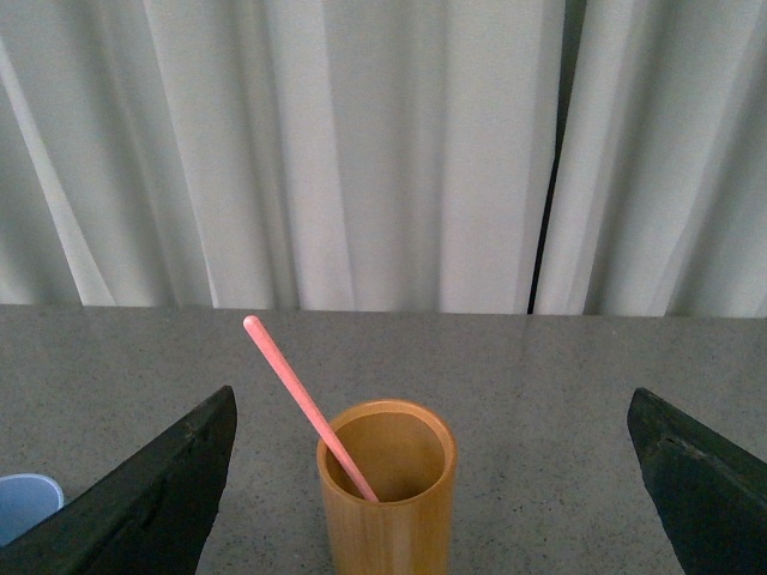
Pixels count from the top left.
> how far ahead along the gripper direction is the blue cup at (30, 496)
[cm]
Around 11.5 cm to go.
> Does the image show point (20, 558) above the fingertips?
No.
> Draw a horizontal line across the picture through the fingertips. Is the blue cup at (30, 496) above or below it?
The blue cup at (30, 496) appears below the fingertips in the picture.
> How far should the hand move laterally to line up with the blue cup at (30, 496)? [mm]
229 mm to the left, approximately.
